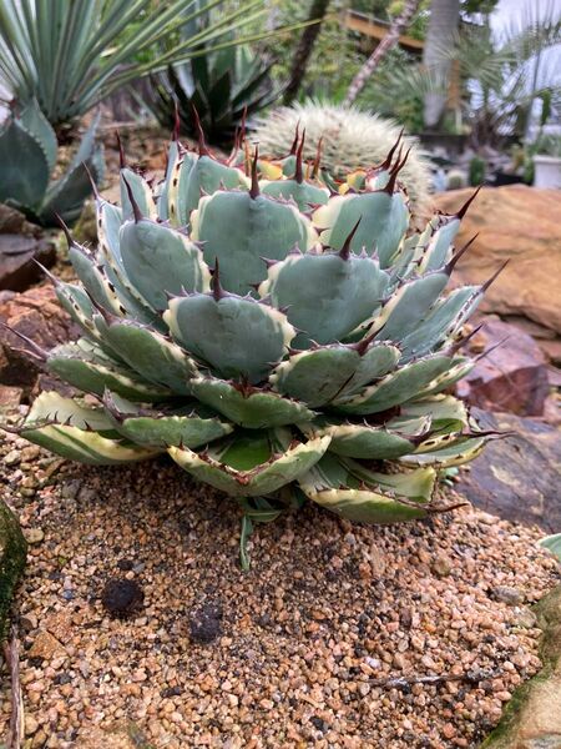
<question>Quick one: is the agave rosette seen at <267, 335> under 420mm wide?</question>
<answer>Yes</answer>
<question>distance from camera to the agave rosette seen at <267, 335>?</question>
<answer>Maybe 66.7cm.</answer>
